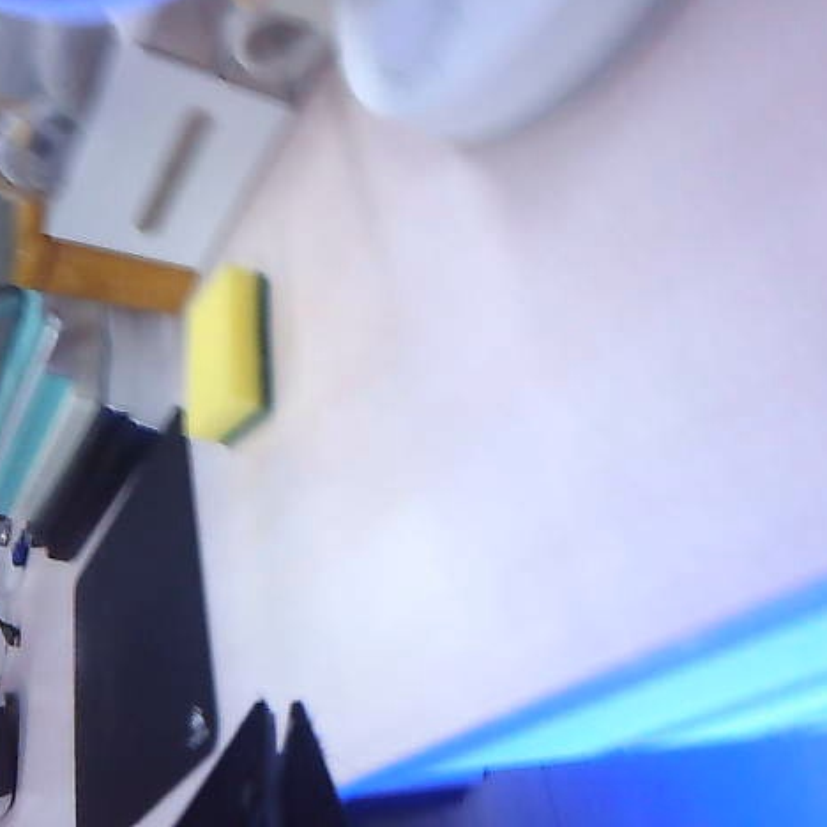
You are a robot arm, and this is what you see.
Question: Is the sponge right of the gripper or left of it?
Answer: left

Question: What's the depth of the sponge in this frame? (in meters) Just the number.
Answer: 0.521

